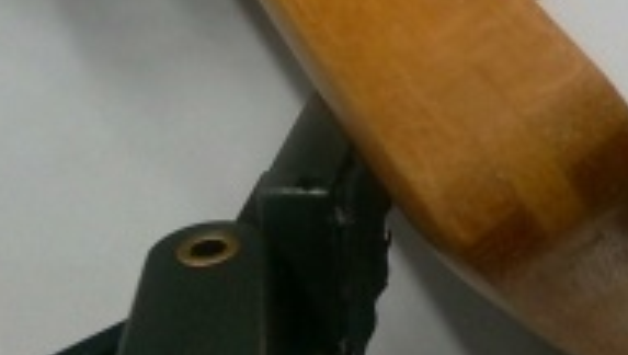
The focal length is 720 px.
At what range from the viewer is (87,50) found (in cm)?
21.2

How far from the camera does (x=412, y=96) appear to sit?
7.9 cm

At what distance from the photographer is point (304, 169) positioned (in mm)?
78

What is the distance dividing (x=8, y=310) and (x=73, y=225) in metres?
0.02

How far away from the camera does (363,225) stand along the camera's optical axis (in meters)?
0.08

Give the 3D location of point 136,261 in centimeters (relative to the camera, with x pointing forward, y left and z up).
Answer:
(17.3, 3.8, -1.8)

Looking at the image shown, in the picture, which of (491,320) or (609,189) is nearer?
(609,189)

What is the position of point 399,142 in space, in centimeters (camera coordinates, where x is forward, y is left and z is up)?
(7.7, -0.9, 0.4)

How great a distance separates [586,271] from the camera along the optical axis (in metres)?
0.08

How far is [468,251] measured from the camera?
0.07 meters

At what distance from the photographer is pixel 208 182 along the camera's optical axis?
0.19 meters

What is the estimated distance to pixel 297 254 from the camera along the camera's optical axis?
7.6 cm

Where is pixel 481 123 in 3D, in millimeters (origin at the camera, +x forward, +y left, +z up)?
(75, -18, 6)

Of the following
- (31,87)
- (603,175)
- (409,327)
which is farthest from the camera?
(31,87)

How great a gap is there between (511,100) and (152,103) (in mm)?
142

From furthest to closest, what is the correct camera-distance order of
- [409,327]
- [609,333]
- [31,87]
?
[31,87] → [409,327] → [609,333]

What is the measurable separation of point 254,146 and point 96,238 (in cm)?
4.3

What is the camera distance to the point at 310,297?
0.08 metres

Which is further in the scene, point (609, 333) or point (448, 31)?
point (609, 333)

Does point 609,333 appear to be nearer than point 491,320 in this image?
Yes

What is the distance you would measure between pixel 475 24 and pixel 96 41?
0.16 meters
